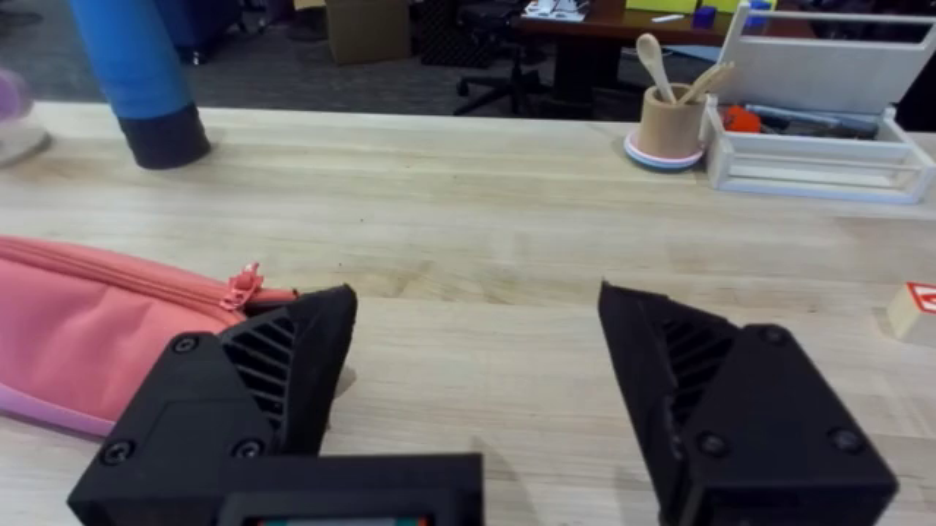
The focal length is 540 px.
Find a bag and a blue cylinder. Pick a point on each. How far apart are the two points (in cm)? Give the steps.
Bag: pixel (98, 306), depth ≈ 29.8 cm
Blue cylinder: pixel (127, 44), depth ≈ 48.2 cm
Gap across the image ≈ 24.2 cm
Depth gap = 48.2 - 29.8 = 18.4 cm
Total distance = √(gap across the image² + depth gap²) = √(24.2² + 18.4²) = 30.4 cm
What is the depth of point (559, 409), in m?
0.332
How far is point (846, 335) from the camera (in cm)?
37.9
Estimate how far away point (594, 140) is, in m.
0.599
